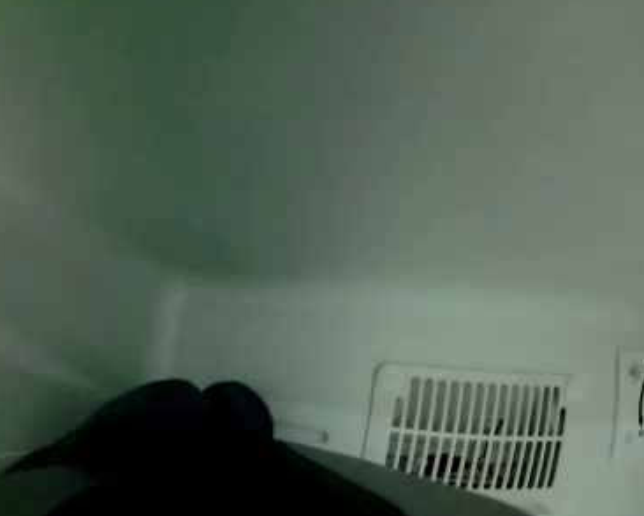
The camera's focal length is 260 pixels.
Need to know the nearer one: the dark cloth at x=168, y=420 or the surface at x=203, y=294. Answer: the dark cloth at x=168, y=420
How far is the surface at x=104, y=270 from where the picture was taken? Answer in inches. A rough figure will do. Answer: approx. 4 in
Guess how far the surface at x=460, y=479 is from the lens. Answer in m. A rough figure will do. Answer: approx. 0.09 m
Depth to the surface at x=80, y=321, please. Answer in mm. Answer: approx. 79 mm
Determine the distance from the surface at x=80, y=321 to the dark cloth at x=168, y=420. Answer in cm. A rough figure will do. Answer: approx. 6 cm
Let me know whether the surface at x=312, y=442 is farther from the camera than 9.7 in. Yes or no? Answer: no
